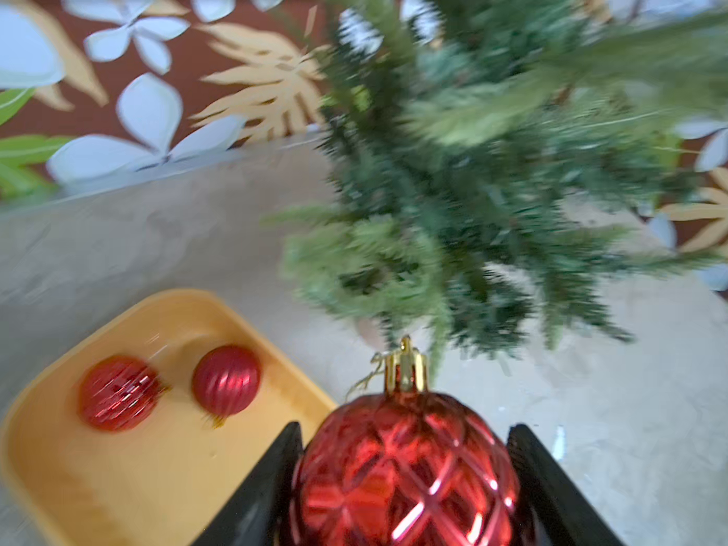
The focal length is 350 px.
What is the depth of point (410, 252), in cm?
17.6
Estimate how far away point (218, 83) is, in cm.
45.9
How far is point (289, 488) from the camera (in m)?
0.07
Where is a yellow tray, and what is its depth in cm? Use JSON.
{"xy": [118, 496], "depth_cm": 28.3}
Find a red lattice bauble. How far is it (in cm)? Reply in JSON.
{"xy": [406, 486], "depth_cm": 6.3}
